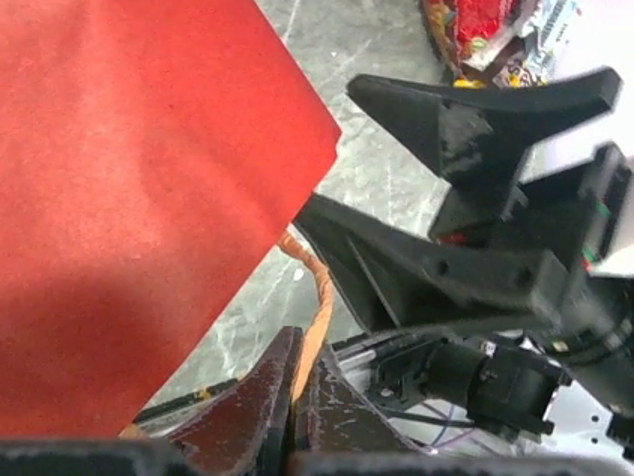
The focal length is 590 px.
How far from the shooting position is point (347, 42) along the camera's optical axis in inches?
19.28

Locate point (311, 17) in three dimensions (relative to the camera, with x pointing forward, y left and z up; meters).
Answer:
(0.461, 0.004, 0.169)

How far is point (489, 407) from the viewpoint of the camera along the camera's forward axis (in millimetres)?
536

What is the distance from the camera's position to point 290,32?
45.0 cm

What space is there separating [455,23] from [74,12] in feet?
1.30

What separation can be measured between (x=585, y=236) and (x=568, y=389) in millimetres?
354

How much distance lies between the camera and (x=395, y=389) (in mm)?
576

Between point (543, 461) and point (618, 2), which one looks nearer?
point (543, 461)

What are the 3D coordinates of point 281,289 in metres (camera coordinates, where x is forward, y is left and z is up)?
(0.481, 0.029, -0.042)

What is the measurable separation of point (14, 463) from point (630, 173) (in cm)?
23.9

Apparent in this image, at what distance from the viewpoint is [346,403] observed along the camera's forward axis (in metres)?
0.10

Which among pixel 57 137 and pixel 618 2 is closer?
pixel 57 137

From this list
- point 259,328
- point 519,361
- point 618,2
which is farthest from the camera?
point 618,2

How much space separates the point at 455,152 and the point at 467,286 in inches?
4.10

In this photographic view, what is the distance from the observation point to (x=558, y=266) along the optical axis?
7.96 inches

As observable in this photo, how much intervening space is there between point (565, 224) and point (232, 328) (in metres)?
0.29

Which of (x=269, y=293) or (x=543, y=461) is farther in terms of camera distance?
(x=269, y=293)

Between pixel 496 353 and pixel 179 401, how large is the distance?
307 millimetres

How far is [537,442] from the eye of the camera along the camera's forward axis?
0.51m

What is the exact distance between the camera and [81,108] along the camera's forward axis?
7.16 inches

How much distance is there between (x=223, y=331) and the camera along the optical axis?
0.45 m

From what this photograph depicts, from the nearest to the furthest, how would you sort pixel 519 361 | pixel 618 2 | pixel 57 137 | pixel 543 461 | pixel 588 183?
pixel 543 461, pixel 57 137, pixel 588 183, pixel 519 361, pixel 618 2

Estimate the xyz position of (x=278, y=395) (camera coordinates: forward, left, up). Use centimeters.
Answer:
(10.1, 0.7, -2.7)
